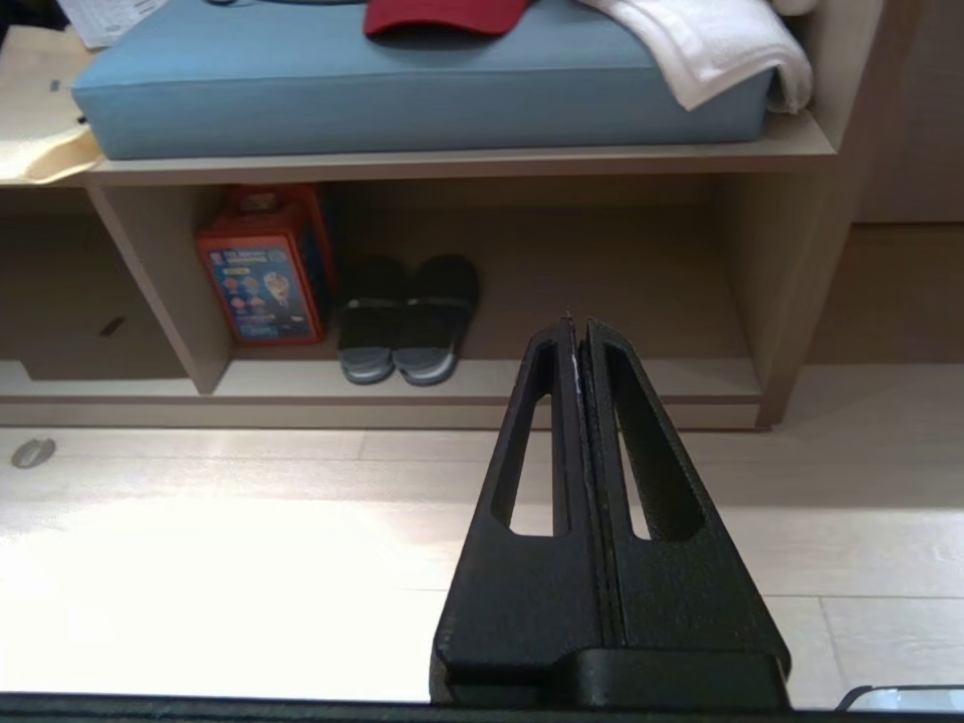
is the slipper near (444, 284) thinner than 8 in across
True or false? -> True.
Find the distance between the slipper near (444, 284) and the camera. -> Approximately 41.3 in.
